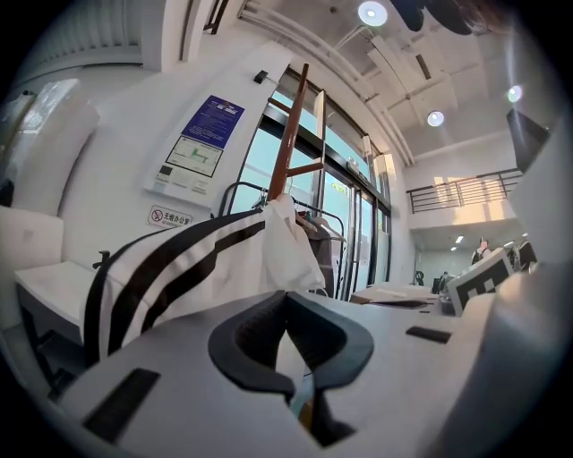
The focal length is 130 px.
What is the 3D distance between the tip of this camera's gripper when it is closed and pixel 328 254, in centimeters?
76.6

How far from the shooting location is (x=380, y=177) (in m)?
3.472

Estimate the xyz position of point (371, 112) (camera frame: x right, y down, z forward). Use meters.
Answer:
(2.270, -3.000, 2.562)

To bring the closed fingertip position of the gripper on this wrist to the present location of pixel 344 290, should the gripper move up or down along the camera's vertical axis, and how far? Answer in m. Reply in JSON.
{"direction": "down", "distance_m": 0.891}

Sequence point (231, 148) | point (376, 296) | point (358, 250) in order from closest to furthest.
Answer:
point (376, 296) < point (231, 148) < point (358, 250)

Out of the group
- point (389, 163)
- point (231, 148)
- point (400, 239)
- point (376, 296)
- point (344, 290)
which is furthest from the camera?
point (389, 163)

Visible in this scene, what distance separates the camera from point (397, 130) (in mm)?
2829

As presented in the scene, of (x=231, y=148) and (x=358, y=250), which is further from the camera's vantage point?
(x=358, y=250)

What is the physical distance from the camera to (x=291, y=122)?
297mm

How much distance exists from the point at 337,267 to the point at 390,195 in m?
3.573

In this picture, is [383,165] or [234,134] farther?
[383,165]

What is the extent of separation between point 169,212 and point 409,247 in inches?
212.00

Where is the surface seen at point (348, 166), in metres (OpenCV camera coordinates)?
(1.052, -0.975, 2.005)

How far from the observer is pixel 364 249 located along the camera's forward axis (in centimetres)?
219.7

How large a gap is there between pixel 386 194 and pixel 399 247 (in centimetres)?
154.9

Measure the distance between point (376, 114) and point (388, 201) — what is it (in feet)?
8.006

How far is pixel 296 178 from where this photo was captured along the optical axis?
5.206 ft

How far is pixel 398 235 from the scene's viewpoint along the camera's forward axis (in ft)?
9.604

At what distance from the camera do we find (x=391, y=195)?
325.0 cm

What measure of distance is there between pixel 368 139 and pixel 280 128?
316.1 cm

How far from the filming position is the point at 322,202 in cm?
165.3

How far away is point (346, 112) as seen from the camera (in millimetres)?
2647

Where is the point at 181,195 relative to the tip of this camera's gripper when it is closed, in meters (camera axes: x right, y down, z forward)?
(-0.578, -0.220, 0.516)

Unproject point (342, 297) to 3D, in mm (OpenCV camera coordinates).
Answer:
(832, 1045, 1734)

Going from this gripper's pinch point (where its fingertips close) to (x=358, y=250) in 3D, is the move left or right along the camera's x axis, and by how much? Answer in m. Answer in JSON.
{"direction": "right", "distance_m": 1.160}

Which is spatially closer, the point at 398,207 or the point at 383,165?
the point at 398,207

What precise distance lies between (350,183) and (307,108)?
1.593 meters
